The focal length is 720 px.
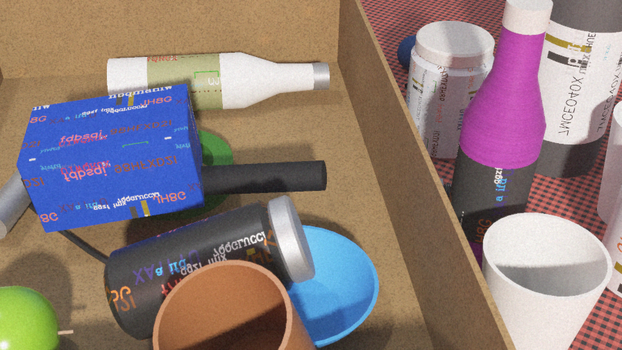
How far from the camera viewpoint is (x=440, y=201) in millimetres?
491

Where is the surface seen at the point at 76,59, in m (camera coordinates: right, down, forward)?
(-0.270, -0.133, 0.833)

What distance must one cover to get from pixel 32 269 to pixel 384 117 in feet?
1.063

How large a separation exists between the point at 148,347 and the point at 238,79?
1.046 feet

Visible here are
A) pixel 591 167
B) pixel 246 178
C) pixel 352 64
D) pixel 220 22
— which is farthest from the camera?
pixel 220 22

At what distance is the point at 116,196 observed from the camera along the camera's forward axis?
1.850 ft

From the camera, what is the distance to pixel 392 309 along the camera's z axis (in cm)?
56.3

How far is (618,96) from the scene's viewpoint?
83.2cm

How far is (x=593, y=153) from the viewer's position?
0.699m

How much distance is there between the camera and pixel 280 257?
1.544 feet

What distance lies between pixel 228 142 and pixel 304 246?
0.279 metres

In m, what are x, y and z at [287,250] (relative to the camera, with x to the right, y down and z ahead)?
(-0.015, 0.049, 0.468)

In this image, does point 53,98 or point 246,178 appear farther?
point 53,98

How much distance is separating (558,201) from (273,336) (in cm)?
33.0

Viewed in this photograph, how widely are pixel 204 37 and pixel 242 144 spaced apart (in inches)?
6.71

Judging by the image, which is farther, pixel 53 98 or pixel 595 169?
pixel 53 98

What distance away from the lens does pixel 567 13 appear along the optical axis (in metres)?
0.614

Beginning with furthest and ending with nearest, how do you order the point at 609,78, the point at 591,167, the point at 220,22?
the point at 220,22 > the point at 591,167 > the point at 609,78

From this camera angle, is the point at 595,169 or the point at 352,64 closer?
the point at 595,169

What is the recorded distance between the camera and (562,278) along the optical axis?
0.523 metres

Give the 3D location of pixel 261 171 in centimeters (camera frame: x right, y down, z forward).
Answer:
(-4.1, -0.3, 59.0)

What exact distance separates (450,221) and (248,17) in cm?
44.7

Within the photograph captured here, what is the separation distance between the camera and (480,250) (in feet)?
1.881
